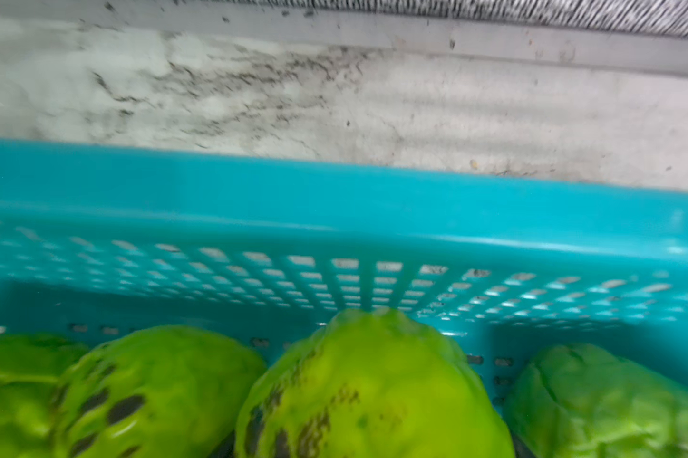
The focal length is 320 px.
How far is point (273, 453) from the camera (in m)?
0.06
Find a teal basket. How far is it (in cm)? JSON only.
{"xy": [86, 242], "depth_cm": 7.3}
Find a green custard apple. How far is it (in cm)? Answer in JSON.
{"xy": [375, 446], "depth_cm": 5.7}
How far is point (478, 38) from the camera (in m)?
0.18
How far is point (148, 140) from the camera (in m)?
0.16
